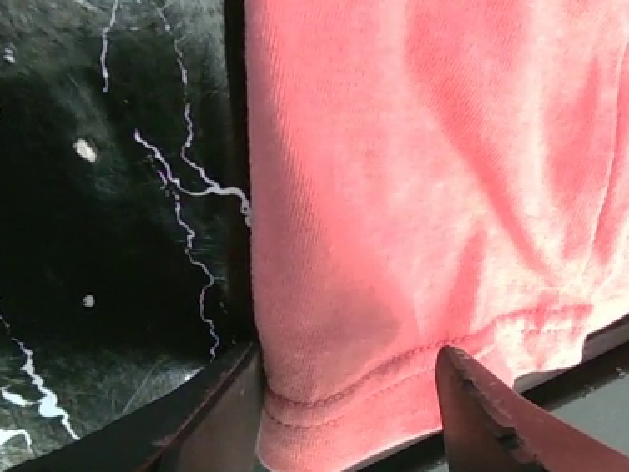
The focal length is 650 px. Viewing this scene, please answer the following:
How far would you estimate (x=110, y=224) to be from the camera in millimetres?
124

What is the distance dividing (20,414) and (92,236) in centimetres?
4.1

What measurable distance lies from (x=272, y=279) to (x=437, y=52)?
0.185 ft

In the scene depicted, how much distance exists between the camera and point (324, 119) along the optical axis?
12.2 centimetres

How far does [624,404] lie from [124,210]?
0.677ft

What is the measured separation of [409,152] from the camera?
0.137 meters

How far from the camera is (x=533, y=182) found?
15.5 cm

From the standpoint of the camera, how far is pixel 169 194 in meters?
0.127

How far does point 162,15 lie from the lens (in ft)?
0.372

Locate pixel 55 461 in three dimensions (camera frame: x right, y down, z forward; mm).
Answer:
(-32, 28, 81)

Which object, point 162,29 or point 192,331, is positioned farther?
point 192,331

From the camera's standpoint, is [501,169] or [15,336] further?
[501,169]

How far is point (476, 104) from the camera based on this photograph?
0.452 feet

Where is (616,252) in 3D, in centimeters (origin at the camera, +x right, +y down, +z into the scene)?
(8.5, 0.5, 17.8)

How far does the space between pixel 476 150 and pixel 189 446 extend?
0.290 feet

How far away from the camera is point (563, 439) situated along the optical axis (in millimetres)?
88

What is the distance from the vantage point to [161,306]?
13.6cm

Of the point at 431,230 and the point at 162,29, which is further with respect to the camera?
the point at 431,230

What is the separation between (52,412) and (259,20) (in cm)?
8.8

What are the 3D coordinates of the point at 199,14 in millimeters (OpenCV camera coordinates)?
(-20, -38, 116)
